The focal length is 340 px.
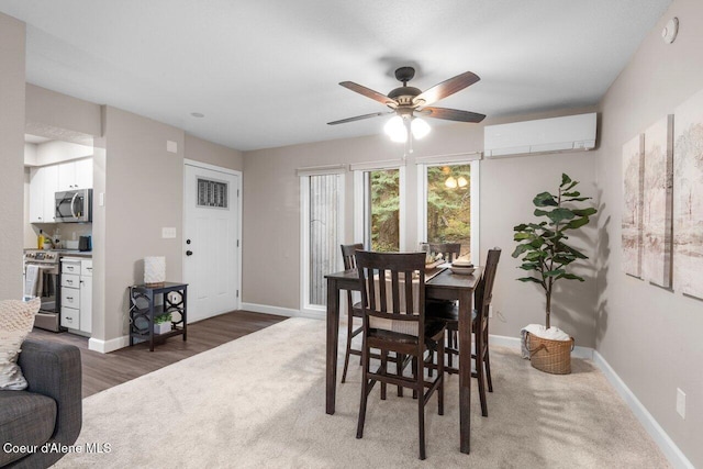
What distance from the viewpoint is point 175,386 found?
8.75 feet

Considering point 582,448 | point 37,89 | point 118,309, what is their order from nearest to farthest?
point 582,448 → point 37,89 → point 118,309

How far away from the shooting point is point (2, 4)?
6.35 feet

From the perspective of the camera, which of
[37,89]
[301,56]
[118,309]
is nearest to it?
[301,56]

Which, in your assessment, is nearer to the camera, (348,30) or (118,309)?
(348,30)

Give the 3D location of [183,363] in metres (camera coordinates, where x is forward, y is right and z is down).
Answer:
(3.15, -1.56, 1.19)

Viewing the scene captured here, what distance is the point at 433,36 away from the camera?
2.20 meters

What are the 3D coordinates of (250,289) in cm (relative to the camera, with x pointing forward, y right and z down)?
(529, -157, 86)

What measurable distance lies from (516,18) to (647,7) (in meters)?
0.69

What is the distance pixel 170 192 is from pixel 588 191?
182 inches

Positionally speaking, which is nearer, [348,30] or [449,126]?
[348,30]

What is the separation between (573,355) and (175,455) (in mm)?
3567

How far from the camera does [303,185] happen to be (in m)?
4.88

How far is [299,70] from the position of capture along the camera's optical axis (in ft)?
8.81

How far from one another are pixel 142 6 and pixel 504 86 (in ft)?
8.95

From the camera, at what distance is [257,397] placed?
2.50 meters

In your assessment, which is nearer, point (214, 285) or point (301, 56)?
point (301, 56)

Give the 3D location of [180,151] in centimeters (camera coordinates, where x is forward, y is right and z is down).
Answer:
(423, -213, -104)

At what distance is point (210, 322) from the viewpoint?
4578 millimetres

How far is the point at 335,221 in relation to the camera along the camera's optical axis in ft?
15.6

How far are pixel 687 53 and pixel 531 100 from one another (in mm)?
1558

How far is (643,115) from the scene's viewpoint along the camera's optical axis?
2.27 meters

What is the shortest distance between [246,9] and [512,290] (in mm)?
3498
